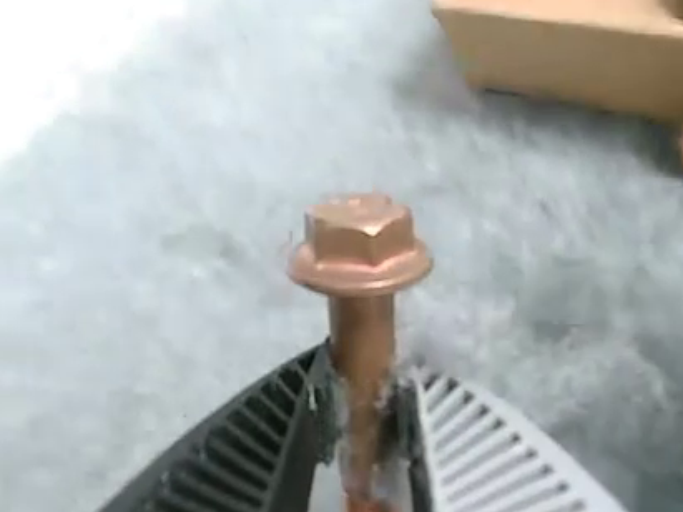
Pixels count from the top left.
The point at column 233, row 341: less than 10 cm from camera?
No.
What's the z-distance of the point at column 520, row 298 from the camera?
Around 22.1 cm.
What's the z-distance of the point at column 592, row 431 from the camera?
Around 19.1 cm.
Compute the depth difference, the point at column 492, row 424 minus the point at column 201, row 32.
Around -27.8 cm.
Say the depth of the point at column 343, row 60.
Around 32.4 cm.
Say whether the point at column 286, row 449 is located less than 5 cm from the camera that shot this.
No.
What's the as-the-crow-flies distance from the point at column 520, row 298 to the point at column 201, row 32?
Around 24.3 cm.
